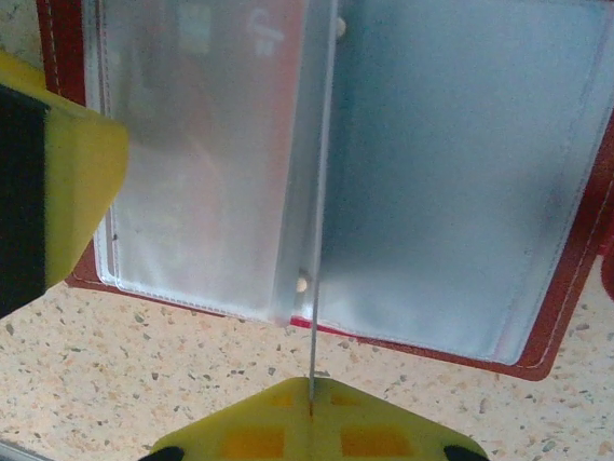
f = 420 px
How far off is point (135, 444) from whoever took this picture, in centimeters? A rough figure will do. 17 cm
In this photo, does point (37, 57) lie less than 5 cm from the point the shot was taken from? no
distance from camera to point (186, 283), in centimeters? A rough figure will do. 13 cm
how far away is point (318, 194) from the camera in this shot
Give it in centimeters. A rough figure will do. 11 cm
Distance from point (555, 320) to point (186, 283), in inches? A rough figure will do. 4 in
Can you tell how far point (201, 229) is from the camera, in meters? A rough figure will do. 0.12 m
